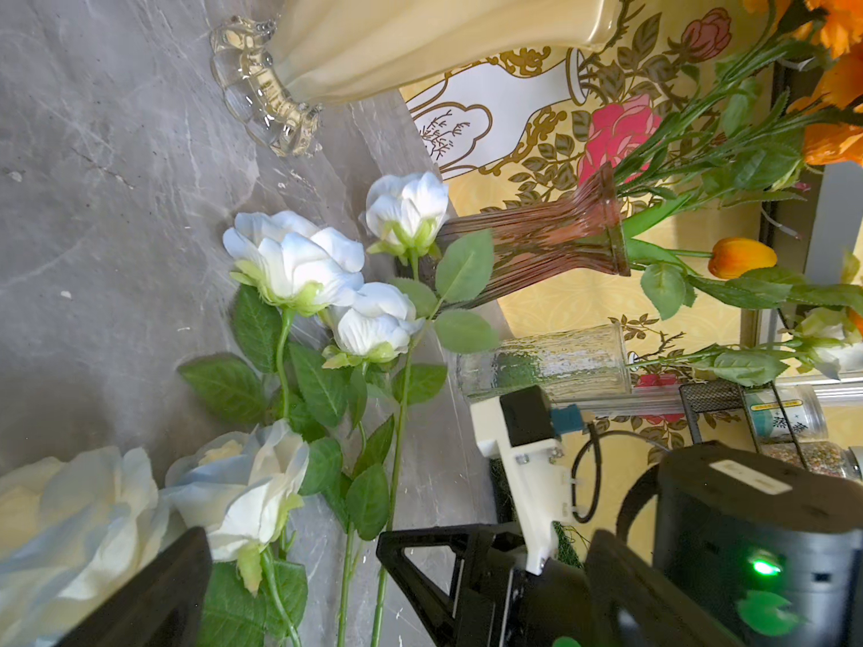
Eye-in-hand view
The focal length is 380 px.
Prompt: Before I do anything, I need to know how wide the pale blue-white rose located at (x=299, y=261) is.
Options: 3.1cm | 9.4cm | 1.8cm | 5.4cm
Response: 5.4cm

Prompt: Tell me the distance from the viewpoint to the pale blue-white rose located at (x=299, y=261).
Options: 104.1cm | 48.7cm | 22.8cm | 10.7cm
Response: 22.8cm

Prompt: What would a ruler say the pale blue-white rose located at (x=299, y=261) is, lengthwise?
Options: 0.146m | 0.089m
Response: 0.089m

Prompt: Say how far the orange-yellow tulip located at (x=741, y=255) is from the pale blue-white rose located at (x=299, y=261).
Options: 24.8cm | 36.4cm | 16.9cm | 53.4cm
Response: 36.4cm

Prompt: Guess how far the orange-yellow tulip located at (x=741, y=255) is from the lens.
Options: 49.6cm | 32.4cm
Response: 32.4cm

